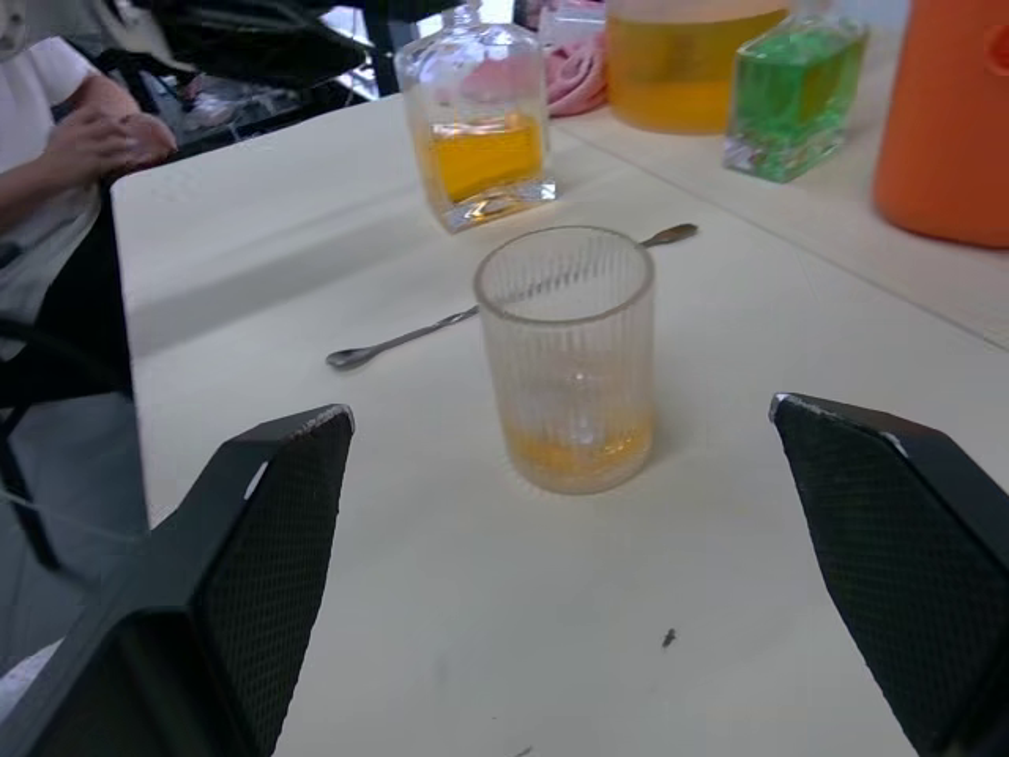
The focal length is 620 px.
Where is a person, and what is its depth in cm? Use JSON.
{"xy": [63, 142], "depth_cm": 85.6}
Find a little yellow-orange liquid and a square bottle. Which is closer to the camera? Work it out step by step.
Little yellow-orange liquid: pixel (576, 454), depth ≈ 24.4 cm
Square bottle: pixel (476, 119), depth ≈ 41.4 cm
Depths: 24.4 < 41.4
Closer to the camera: little yellow-orange liquid
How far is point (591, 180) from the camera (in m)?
0.49
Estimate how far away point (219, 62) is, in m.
0.28
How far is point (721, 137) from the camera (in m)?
0.52
